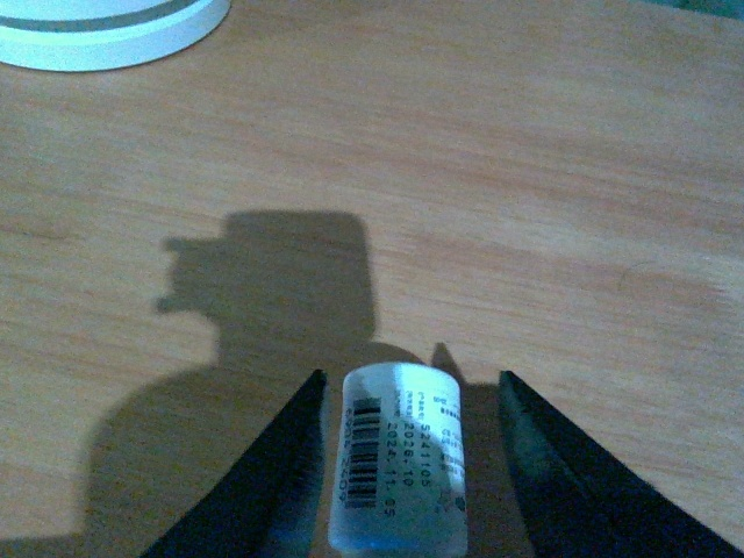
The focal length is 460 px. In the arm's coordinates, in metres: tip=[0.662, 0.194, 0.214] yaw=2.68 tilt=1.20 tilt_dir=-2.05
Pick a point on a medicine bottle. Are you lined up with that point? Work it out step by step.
Medicine bottle: pixel (398, 466)
Going straight down, the gripper lands at: (408, 388)
Offset right in the picture ≈ -0.003 m
Offset up in the picture ≈ -0.016 m
Picture right, in the arm's axes = (cos(yaw), sin(yaw)) = (cos(2.68), sin(2.68)) = (-0.895, 0.445)
Picture up, in the arm's axes = (-sin(yaw), cos(yaw)) = (-0.445, -0.895)
Move = offset right × picture right + offset up × picture up = -0.003 × (-0.895, 0.445) + (-0.016) × (-0.445, -0.895) = (0.010, 0.013) m
Target = tip + move = (0.662, 0.194) + (0.010, 0.013) = (0.672, 0.207) m
Distance to move = √(0.010² + 0.013²) = 0.016 m
Lined up (within 0.02 m)? 0.016 < 0.02, so yes
